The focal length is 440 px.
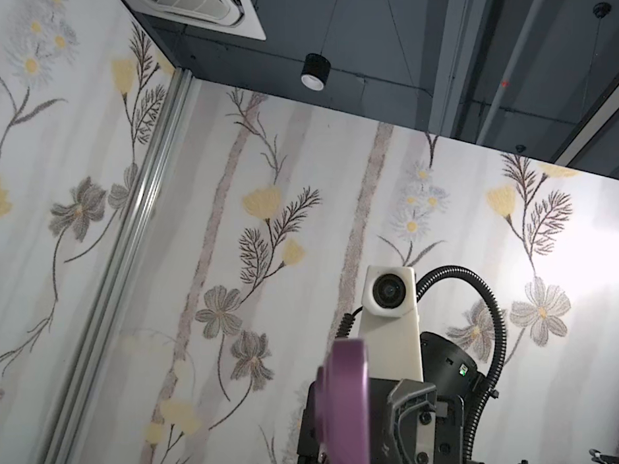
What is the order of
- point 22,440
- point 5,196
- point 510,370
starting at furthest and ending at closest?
point 22,440 → point 510,370 → point 5,196

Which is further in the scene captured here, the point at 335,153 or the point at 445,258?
the point at 335,153

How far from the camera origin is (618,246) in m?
0.759

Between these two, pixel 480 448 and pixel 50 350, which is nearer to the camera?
pixel 480 448

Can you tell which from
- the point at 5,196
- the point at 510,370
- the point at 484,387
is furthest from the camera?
the point at 510,370

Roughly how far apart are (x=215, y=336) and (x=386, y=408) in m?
0.665

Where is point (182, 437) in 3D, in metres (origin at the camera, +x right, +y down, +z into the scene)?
(-0.234, 0.366, 0.823)

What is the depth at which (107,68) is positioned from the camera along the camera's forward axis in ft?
2.729

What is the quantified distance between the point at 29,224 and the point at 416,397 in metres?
0.703

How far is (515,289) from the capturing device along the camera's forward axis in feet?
2.546

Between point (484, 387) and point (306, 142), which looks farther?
point (306, 142)

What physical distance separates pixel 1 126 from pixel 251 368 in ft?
1.686

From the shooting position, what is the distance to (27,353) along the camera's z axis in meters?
0.778

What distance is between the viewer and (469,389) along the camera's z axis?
362 millimetres

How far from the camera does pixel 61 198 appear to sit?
0.789 metres

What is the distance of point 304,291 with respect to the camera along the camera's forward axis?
851 mm

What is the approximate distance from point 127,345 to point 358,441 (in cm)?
91.3

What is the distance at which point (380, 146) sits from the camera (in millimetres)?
895

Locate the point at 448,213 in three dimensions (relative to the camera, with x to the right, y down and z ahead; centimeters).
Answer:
(27.3, -3.1, 83.6)

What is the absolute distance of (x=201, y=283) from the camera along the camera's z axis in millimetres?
893

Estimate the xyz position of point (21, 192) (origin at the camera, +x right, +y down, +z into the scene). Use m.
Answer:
(-0.426, -0.049, 0.721)

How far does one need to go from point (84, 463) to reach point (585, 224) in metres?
1.035

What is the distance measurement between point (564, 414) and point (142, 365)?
790mm
